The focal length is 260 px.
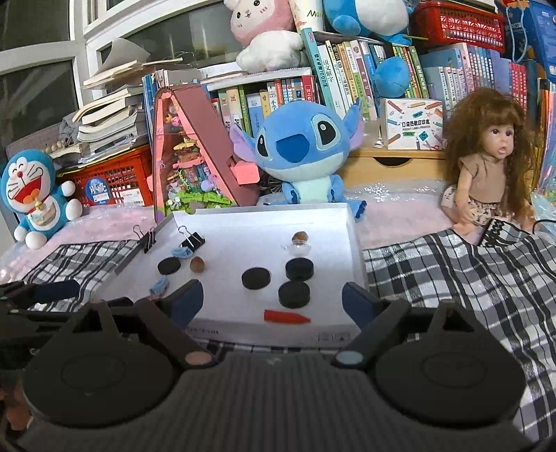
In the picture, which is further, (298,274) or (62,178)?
(62,178)

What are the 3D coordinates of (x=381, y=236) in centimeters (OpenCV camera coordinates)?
(15.5, 2.1, 35.4)

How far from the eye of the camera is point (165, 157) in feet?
1.33

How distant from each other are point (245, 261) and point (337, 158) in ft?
0.65

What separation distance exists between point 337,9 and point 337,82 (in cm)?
16.2

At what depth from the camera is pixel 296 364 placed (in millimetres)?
54

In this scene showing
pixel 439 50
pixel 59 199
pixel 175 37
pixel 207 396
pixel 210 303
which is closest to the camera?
pixel 207 396

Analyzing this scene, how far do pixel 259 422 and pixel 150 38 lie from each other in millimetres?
978

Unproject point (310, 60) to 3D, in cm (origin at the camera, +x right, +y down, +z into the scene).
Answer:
(6.8, -31.3, 42.9)

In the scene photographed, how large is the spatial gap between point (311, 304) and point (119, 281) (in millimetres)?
247

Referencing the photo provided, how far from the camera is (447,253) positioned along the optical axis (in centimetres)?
27.8

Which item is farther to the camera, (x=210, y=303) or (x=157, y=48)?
(x=157, y=48)

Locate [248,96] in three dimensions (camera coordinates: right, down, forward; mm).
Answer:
(-55, -256, 486)

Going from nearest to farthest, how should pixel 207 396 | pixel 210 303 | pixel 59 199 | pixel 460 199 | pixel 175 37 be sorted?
1. pixel 207 396
2. pixel 210 303
3. pixel 460 199
4. pixel 59 199
5. pixel 175 37

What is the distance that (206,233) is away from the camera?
0.41 meters

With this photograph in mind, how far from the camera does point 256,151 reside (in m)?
0.40

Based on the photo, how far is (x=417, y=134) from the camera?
41.6cm

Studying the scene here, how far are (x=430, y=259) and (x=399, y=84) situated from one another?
1.021 ft

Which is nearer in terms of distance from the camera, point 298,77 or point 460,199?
point 460,199

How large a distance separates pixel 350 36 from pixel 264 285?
19.19 inches

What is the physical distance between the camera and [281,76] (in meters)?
0.43

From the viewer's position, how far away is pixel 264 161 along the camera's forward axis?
39.1 centimetres

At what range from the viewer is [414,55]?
0.39 meters
